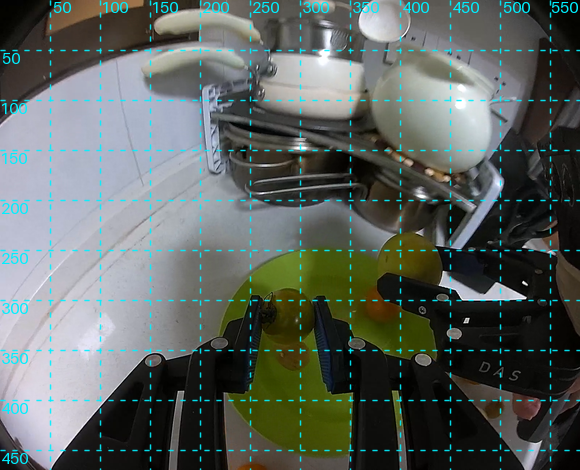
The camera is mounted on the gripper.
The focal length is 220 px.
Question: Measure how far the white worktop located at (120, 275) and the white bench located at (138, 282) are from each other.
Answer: 3.5 centimeters.

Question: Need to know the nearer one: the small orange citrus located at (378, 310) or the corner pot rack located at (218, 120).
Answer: The small orange citrus.

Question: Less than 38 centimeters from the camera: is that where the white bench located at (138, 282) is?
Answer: Yep.

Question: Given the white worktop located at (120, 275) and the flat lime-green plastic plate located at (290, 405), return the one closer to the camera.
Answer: The flat lime-green plastic plate.

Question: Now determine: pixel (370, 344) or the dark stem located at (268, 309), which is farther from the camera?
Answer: The dark stem located at (268, 309).

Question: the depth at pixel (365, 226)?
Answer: 32.1 centimeters.

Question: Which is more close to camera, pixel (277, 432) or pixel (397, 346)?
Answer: Pixel (277, 432).

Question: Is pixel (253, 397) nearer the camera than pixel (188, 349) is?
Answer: Yep.

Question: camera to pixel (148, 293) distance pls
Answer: 21.8 centimeters.

